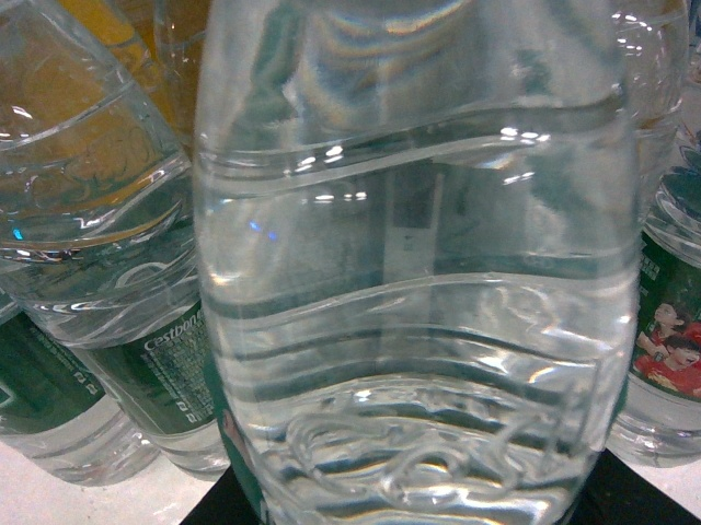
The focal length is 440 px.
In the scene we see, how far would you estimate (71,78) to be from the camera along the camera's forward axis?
0.352ft

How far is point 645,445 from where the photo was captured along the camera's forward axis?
0.185 metres

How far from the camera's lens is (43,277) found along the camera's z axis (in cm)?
11.6

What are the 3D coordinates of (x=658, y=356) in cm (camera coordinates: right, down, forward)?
(10.1, 2.8, 14.5)

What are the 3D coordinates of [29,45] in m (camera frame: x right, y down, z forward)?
(-0.078, -0.054, 0.103)

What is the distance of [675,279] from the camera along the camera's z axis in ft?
0.421

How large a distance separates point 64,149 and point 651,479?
25.0cm

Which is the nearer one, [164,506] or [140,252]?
[140,252]

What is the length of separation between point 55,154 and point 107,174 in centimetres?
1.2

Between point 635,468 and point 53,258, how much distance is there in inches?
9.36

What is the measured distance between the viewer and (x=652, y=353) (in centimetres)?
14.7

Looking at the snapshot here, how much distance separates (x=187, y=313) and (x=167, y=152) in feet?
0.163

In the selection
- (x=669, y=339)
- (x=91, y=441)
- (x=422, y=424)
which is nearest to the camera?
(x=422, y=424)

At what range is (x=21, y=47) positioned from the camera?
10.3 cm

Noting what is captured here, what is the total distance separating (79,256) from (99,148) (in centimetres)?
2.9

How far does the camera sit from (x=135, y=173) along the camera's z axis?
0.380 feet

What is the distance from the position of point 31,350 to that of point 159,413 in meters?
0.050

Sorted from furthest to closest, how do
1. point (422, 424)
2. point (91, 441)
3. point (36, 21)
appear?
1. point (91, 441)
2. point (36, 21)
3. point (422, 424)

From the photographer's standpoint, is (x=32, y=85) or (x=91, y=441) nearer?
(x=32, y=85)

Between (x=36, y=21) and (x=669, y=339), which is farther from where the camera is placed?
(x=669, y=339)

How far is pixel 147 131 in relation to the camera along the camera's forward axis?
0.117 meters

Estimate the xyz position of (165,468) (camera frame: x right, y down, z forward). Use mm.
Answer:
(-98, 101, 223)

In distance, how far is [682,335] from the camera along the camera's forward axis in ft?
0.442
